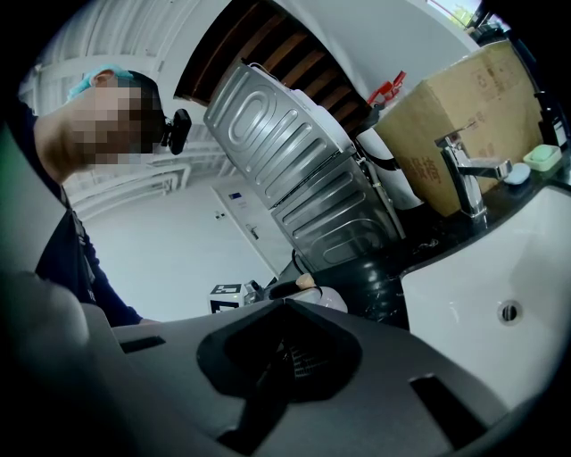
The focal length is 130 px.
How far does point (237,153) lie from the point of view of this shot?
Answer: approx. 0.683m
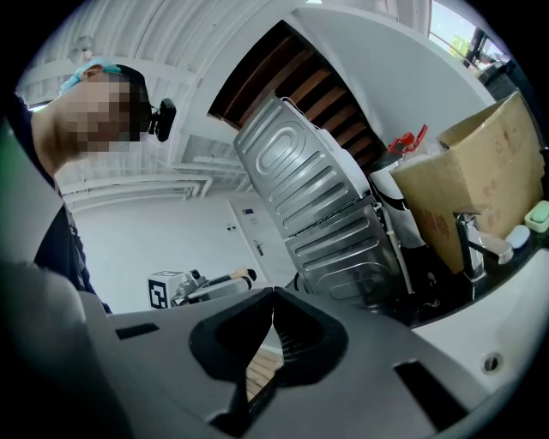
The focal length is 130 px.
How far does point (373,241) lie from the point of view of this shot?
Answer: approx. 0.480m
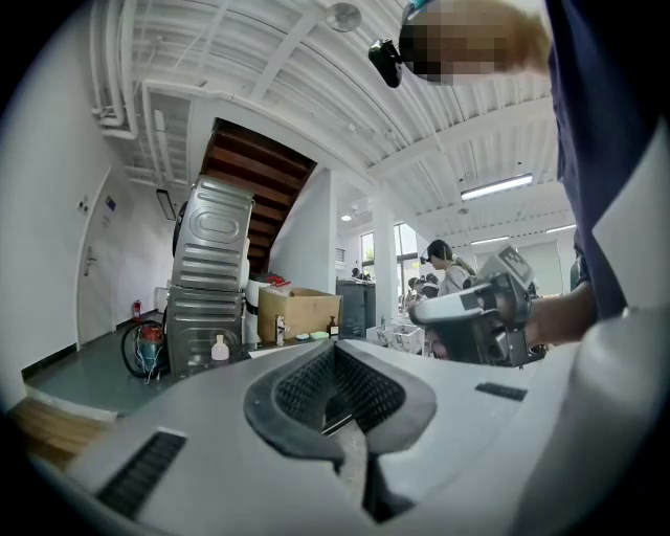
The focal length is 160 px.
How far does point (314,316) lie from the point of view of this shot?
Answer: approx. 1.142m
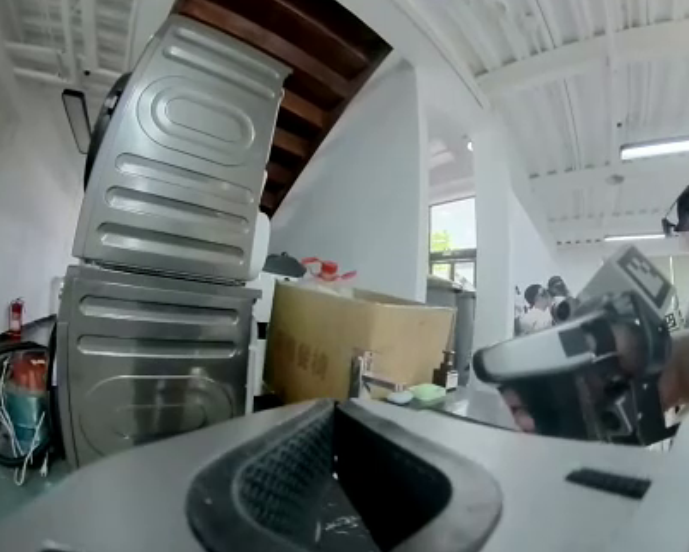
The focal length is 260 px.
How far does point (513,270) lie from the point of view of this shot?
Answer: approx. 1.721m
